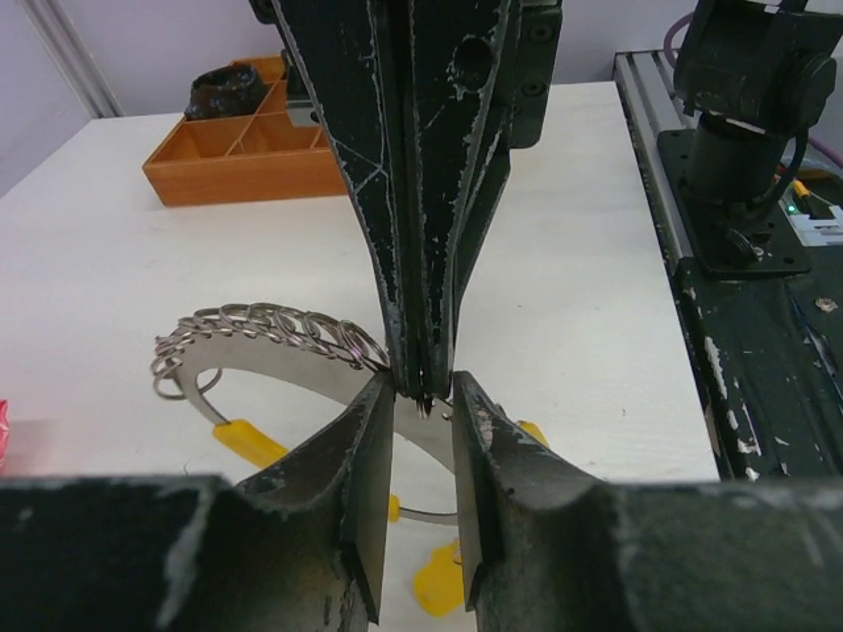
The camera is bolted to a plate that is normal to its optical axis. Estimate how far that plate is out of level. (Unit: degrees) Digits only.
44
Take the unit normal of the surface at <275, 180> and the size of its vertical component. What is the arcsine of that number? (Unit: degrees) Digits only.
3
